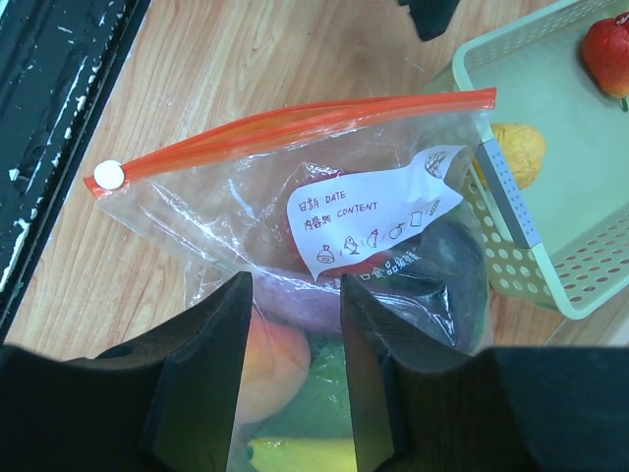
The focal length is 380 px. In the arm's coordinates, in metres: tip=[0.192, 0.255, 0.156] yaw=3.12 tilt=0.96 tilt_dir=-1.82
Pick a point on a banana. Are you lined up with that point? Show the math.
Banana: at (295, 454)
Spot straight below the gripper: (258, 273)
Error right in the picture ≈ 0.020 m
Error up in the picture ≈ -0.104 m
Picture right, in the arm's axes = (cos(yaw), sin(yaw)) = (cos(3.12), sin(3.12)) = (-1.000, 0.022)
Picture up, in the arm's axes = (-sin(yaw), cos(yaw)) = (-0.022, -1.000)
Move = error right × picture right + error up × picture up = 0.020 × (-1.000, 0.022) + (-0.104) × (-0.022, -1.000) = (-0.018, 0.104) m
New position = tip + move = (0.192, 0.255) + (-0.018, 0.104) = (0.174, 0.359) m
Length of the move = √((-0.018)² + 0.104²) = 0.106 m
Lined up (within 0.02 m)? 0.106 ≥ 0.02, so no
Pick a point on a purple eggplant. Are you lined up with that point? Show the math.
Purple eggplant: at (452, 256)
Spot straight below the gripper: (258, 273)
Error right in the picture ≈ 0.121 m
Error up in the picture ≈ 0.011 m
Picture right, in the arm's axes = (cos(yaw), sin(yaw)) = (cos(3.12), sin(3.12)) = (-1.000, 0.022)
Picture up, in the arm's axes = (-sin(yaw), cos(yaw)) = (-0.022, -1.000)
Move = error right × picture right + error up × picture up = 0.121 × (-1.000, 0.022) + 0.011 × (-0.022, -1.000) = (-0.121, -0.008) m
New position = tip + move = (0.192, 0.255) + (-0.121, -0.008) = (0.071, 0.247) m
Length of the move = √((-0.121)² + (-0.008)²) = 0.121 m
Lined up (within 0.02 m)? 0.121 ≥ 0.02, so no
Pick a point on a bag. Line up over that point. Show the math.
Bag: at (246, 206)
Spot straight below the gripper: (258, 273)
Error right in the picture ≈ -0.009 m
Error up in the picture ≈ 0.039 m
Picture right, in the arm's axes = (cos(yaw), sin(yaw)) = (cos(3.12), sin(3.12)) = (-1.000, 0.022)
Picture up, in the arm's axes = (-sin(yaw), cos(yaw)) = (-0.022, -1.000)
Move = error right × picture right + error up × picture up = -0.009 × (-1.000, 0.022) + 0.039 × (-0.022, -1.000) = (0.008, -0.039) m
New position = tip + move = (0.192, 0.255) + (0.008, -0.039) = (0.200, 0.216) m
Length of the move = √(0.008² + (-0.039)²) = 0.040 m
Lined up before moving (within 0.02 m)? 0.040 ≥ 0.02, so no
